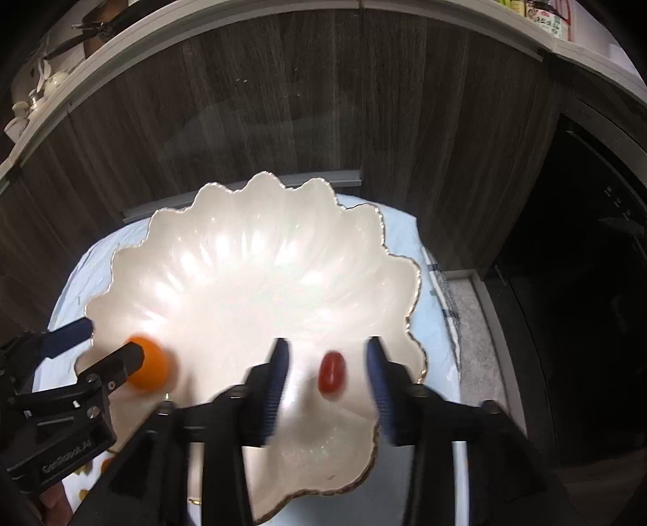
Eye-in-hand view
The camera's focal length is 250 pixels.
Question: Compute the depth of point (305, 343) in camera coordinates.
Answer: 7.6 in

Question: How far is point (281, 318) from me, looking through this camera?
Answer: 8.2 in

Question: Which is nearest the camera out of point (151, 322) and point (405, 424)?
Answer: point (405, 424)

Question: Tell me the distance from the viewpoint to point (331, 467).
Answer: 4.0 in

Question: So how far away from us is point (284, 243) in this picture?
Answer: 9.3 in

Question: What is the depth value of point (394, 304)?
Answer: 6.1 in

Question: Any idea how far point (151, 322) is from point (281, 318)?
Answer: 5.4 in

